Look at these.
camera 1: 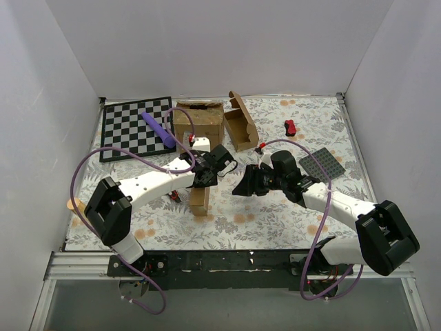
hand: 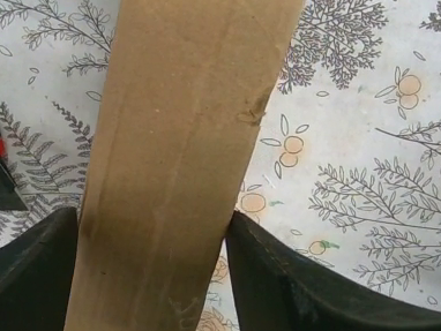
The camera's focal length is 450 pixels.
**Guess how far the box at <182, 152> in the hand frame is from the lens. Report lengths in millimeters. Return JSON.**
{"answer_mm": 135}

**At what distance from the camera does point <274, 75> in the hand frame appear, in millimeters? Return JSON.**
{"answer_mm": 130}

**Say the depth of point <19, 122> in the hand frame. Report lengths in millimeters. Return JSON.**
{"answer_mm": 228}

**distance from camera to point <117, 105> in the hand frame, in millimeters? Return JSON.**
{"answer_mm": 132}

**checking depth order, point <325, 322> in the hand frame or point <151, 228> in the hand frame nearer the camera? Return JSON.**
{"answer": "point <325, 322> in the hand frame"}

